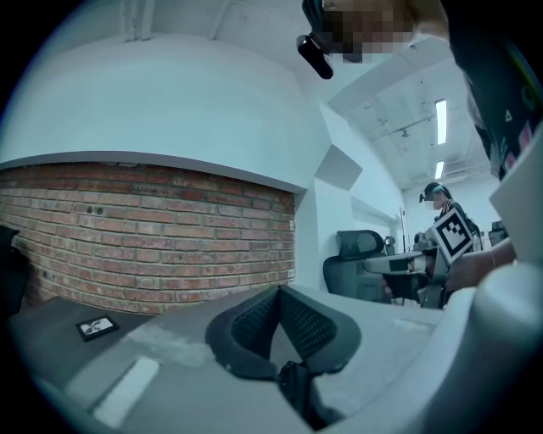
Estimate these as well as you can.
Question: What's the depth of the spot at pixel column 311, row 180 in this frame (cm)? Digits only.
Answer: 71.0

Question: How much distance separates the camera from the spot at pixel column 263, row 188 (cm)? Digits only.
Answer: 73.3

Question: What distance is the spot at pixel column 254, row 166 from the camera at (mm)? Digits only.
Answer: 574

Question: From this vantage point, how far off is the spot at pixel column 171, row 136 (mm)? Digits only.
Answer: 388

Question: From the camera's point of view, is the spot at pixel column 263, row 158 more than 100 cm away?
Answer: No

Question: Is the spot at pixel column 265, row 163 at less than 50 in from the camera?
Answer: Yes

